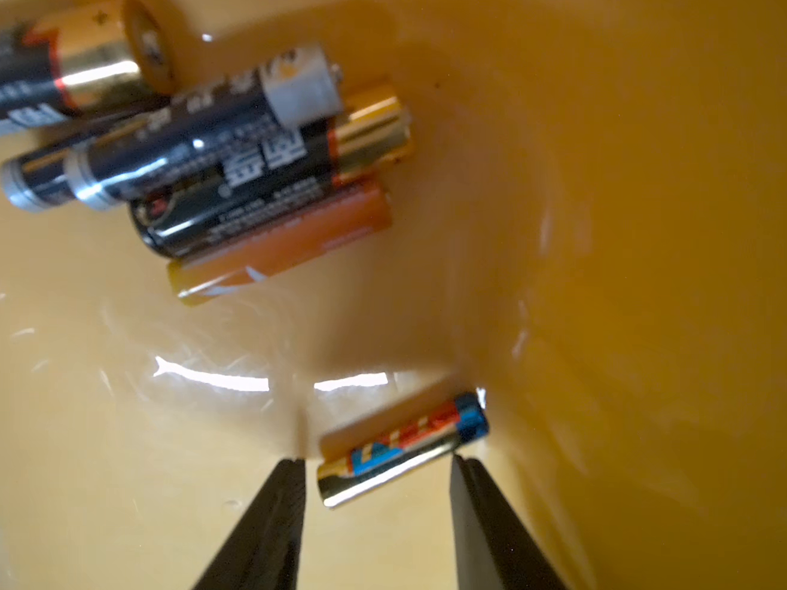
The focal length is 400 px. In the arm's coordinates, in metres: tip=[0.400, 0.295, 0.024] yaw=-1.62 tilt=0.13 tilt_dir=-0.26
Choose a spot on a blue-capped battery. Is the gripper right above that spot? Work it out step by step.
Blue-capped battery: at (220, 117)
Spot straight below the gripper: (375, 471)
Error right in the image ≈ -0.024 m
Error up in the image ≈ 0.077 m
Image right, in the arm's axes = (cos(yaw), sin(yaw)) = (cos(-1.62), sin(-1.62)) = (-0.049, -0.999)
Image up, in the arm's axes = (-sin(yaw), cos(yaw)) = (0.999, -0.049)
Move = error right · image right + error up · image up = -0.024 · (-0.049, -0.999) + 0.077 · (0.999, -0.049) = (0.078, 0.020) m
Target = tip + move = (0.400, 0.295) + (0.078, 0.020) = (0.478, 0.315) m
Length of the move = √(0.078² + 0.020²) = 0.081 m
Lined up (within 0.02 m)? 0.081 ≥ 0.02, so no
